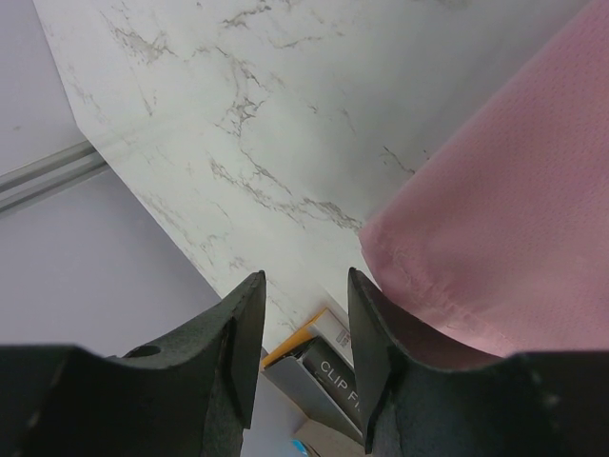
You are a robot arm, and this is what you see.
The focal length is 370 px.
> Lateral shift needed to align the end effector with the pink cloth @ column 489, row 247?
For the pink cloth: 5.6 cm to the right.
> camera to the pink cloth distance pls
11.3 cm.
